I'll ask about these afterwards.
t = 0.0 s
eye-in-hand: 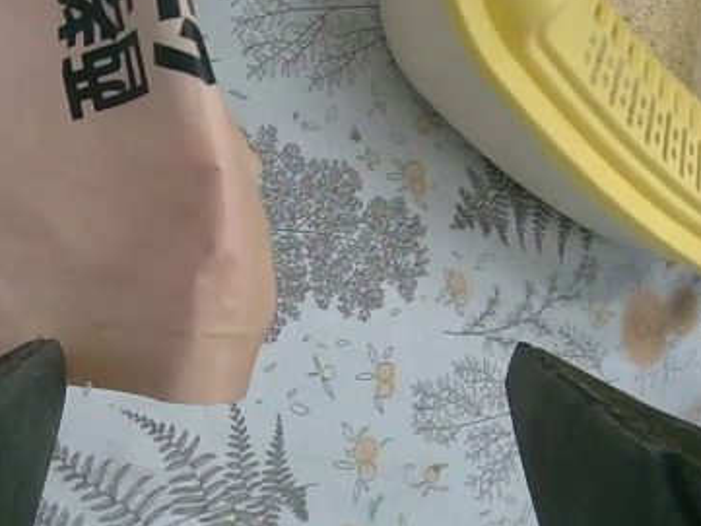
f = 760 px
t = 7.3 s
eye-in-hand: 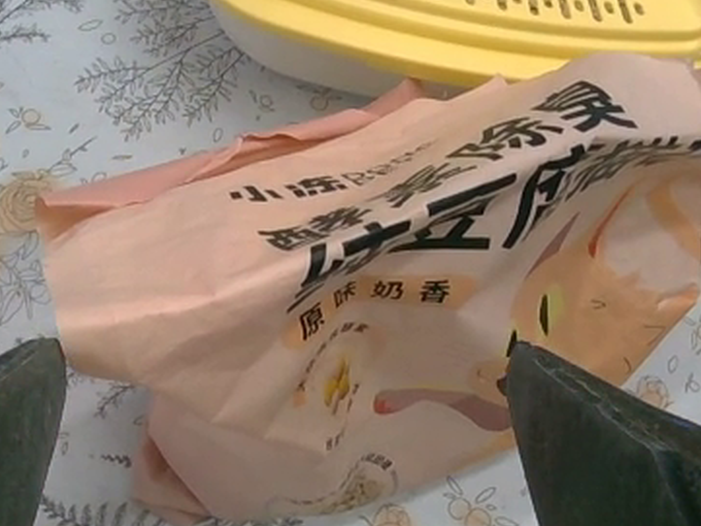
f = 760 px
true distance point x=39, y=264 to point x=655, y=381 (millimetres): 290
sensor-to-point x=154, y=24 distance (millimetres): 372
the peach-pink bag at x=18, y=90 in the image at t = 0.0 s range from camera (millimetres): 137
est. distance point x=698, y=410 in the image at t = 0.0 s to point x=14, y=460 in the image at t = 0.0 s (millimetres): 476
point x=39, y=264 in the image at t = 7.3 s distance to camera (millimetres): 325
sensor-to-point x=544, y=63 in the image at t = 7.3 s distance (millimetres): 309
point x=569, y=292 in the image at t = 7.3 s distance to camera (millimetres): 264
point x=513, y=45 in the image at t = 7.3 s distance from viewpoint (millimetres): 304
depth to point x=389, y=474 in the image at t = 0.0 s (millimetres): 355
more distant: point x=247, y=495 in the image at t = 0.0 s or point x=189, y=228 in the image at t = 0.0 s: point x=247, y=495 in the image at t = 0.0 s
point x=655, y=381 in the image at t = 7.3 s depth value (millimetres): 371
